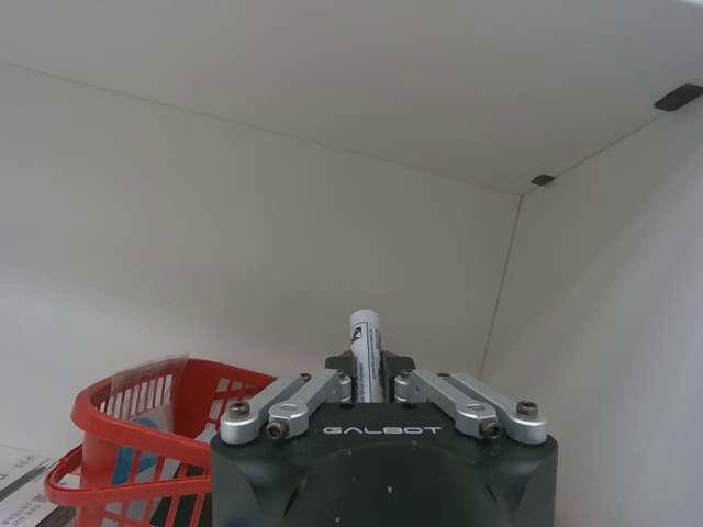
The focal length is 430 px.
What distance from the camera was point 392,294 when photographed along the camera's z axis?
1.273ft

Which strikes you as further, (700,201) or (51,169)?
(51,169)

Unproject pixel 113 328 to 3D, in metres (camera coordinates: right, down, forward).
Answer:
(-0.209, 0.055, 0.384)

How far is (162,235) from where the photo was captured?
0.389 m

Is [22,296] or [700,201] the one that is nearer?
[700,201]

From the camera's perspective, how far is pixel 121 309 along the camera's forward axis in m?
0.385

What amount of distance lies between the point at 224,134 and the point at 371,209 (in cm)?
15.0

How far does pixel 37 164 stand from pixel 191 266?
168 mm

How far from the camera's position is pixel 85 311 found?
384 mm

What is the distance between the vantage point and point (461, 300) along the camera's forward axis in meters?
0.387

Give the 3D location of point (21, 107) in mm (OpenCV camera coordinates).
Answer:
(-294, -146, 386)

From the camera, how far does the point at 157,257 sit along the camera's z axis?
388mm

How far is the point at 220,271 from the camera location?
0.389 meters

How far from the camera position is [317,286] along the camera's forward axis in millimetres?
388

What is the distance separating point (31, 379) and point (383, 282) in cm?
32.5

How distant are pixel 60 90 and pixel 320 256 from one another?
0.281 meters

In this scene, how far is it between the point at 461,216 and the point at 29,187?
395 millimetres

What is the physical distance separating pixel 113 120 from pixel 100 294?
16.0 cm

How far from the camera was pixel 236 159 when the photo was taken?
391mm

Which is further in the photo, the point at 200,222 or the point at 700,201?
the point at 200,222

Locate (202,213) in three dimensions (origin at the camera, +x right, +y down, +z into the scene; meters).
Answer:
(-0.130, -0.049, 0.390)
